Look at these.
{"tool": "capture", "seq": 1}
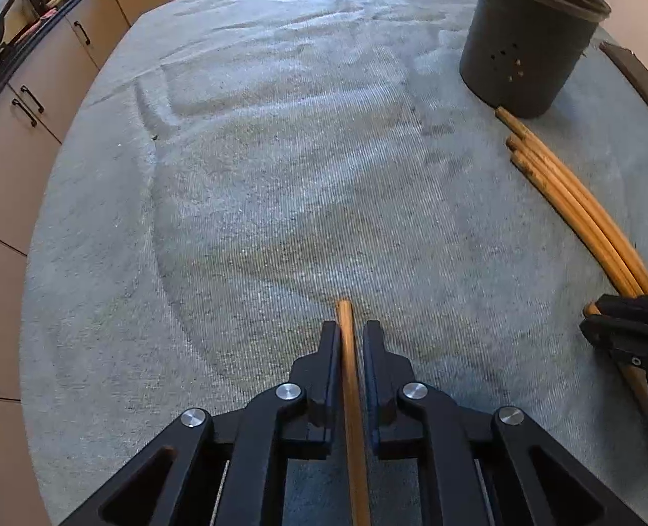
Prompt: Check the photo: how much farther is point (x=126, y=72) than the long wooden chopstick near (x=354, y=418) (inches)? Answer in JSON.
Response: {"result_in": 4.7}

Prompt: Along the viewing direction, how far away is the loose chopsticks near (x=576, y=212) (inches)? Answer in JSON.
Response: {"result_in": 5.0}

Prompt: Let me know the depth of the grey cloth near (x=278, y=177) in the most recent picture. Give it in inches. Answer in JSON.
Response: {"result_in": 6.2}

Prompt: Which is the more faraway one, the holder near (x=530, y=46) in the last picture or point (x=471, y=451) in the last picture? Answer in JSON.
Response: {"result": "holder near (x=530, y=46) in the last picture"}

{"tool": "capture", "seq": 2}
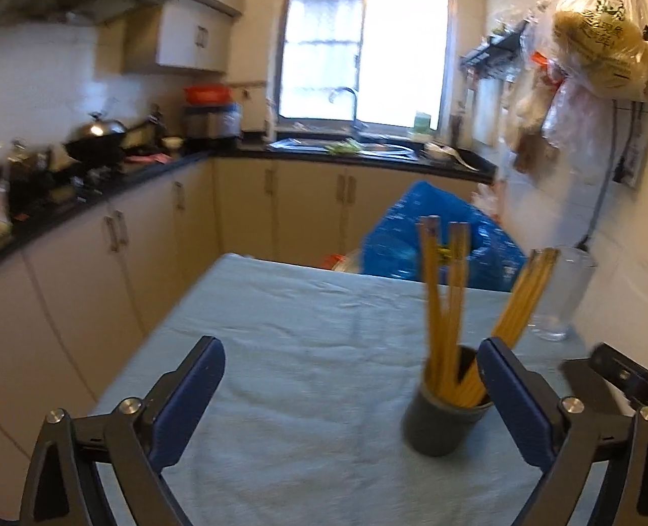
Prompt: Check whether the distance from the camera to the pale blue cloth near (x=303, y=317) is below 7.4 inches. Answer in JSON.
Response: {"result": false}

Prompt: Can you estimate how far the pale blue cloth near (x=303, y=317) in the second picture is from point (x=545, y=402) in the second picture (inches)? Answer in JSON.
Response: {"result_in": 16.2}

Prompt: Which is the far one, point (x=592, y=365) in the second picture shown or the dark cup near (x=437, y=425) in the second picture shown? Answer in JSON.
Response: {"result": "dark cup near (x=437, y=425) in the second picture shown"}

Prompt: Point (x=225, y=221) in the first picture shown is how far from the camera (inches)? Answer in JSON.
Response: {"result_in": 6.0}

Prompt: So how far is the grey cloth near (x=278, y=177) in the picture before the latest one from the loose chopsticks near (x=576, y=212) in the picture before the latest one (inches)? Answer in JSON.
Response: {"result_in": 6.5}

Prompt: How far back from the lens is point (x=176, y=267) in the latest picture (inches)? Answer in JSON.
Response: {"result_in": 53.6}

